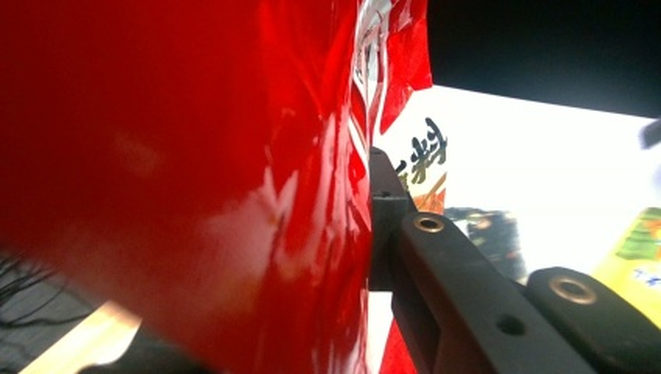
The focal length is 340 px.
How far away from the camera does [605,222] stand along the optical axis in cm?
36.6

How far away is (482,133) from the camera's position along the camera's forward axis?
0.519m

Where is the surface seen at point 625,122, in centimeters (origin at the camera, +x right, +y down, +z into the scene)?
(43.1, -9.5, 49.0)

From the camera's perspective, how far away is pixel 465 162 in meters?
0.473

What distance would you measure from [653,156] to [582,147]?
76mm

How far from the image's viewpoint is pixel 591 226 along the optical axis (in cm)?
36.5

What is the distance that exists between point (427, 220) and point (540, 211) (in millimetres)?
381

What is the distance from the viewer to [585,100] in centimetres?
54.3

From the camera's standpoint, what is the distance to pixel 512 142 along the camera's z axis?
49.2 centimetres

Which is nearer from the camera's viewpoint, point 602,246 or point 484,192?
point 602,246

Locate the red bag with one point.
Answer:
(194, 170)

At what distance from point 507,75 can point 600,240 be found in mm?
362

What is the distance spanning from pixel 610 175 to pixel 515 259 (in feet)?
0.680

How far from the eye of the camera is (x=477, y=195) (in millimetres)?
422

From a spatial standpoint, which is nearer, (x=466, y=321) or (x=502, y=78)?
(x=466, y=321)

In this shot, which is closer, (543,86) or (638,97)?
(638,97)

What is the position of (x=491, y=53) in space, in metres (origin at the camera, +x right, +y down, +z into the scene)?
(0.289, -0.240, 0.603)

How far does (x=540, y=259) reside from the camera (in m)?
0.344
